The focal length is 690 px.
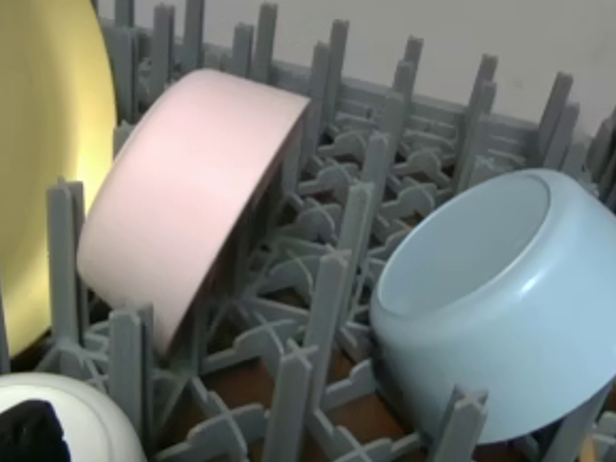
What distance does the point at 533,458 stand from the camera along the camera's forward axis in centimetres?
29.0

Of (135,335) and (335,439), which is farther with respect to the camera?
(335,439)

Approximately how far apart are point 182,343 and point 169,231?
7.4 cm

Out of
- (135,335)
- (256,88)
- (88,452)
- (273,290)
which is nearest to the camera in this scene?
(88,452)

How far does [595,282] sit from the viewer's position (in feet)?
0.754

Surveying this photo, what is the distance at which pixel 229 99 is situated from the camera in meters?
0.261

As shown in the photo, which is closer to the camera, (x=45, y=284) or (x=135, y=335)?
(x=135, y=335)

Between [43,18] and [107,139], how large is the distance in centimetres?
6.0

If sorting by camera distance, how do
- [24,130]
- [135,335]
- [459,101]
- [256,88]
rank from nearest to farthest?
[135,335], [256,88], [24,130], [459,101]

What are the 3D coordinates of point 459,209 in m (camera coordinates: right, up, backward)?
(0.064, 0.009, -0.288)

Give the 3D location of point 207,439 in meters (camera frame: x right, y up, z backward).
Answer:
(-0.038, -0.080, -0.275)

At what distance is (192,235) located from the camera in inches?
9.29

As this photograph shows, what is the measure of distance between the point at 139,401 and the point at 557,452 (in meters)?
0.165

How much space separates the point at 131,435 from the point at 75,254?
0.359 ft

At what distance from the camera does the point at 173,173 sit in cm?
24.1

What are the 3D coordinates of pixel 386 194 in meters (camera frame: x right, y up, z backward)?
(0.053, 0.024, -0.456)

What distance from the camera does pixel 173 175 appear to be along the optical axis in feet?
0.790

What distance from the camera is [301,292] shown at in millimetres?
363

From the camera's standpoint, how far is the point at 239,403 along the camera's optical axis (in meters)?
0.309

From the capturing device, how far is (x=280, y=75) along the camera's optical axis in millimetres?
558

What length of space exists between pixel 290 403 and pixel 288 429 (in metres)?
0.012

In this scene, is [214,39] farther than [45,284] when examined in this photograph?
Yes

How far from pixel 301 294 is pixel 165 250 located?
13.5cm
